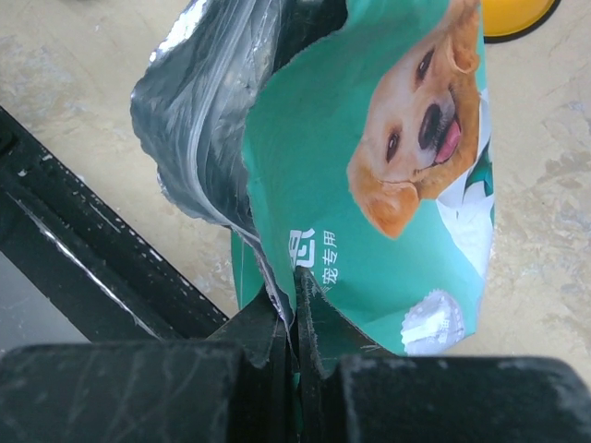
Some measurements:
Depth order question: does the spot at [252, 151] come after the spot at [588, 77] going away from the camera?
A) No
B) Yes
A) No
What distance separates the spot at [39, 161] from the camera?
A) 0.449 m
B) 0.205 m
A) 0.449 m
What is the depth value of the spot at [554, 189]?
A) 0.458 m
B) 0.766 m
A) 0.458 m
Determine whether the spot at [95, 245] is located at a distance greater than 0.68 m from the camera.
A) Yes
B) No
B) No
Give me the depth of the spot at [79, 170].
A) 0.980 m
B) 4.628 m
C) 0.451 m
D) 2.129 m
C) 0.451 m
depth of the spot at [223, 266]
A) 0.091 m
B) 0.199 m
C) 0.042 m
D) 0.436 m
D) 0.436 m
